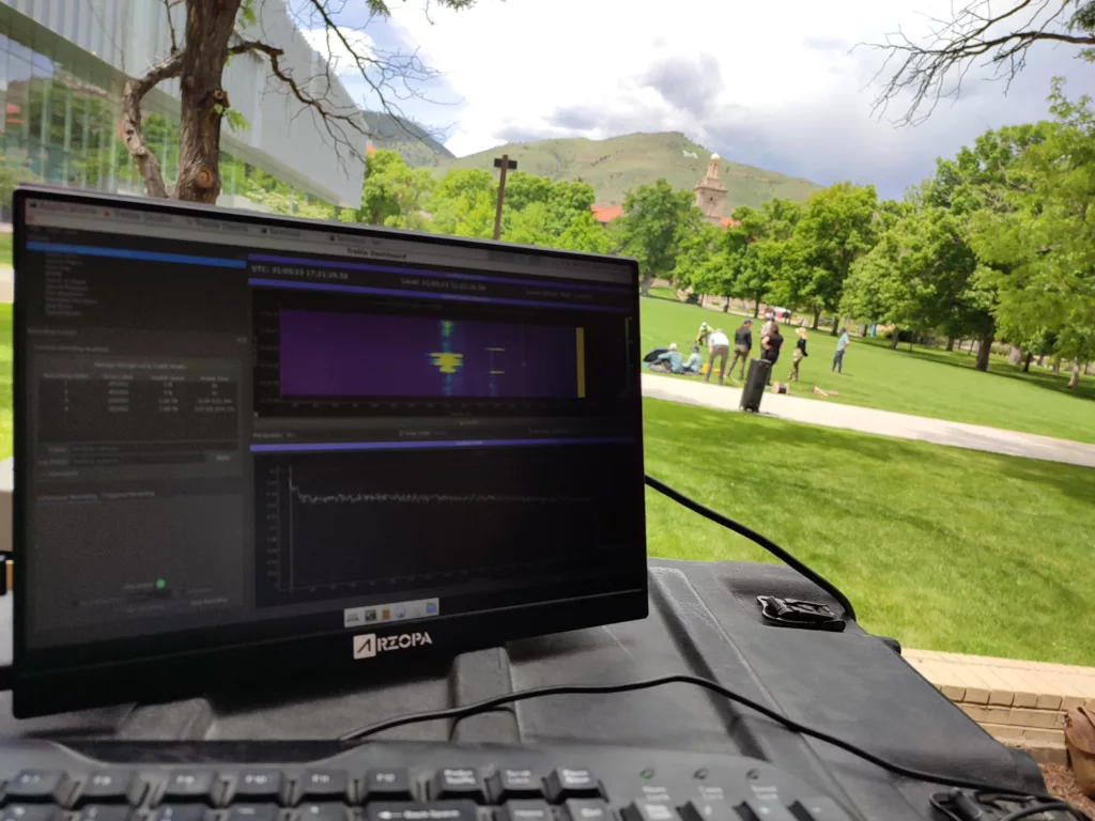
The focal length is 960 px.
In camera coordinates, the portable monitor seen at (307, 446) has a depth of 524 mm.
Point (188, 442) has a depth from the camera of 494 mm.
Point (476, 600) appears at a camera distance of 577 mm.
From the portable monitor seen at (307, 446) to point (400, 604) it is 108 mm.
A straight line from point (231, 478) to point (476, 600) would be 163 mm long.
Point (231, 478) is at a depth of 505 mm.
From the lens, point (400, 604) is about 556 mm away.
